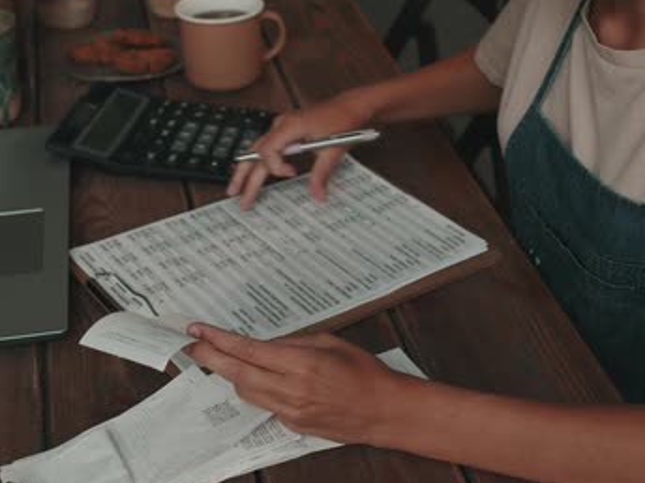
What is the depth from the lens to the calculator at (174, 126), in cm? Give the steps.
Edge pixels: (48, 143), (274, 115)
Physical span across the line of sight ≈ 24.2 cm
Apparent span = √((274 - 48)² + (143 - 115)²) = 228 px
Focal length ≈ 1060 px
Depth = focal length × physical span / apparent span = 1060 × 24.2 / 228 = 112.5 cm
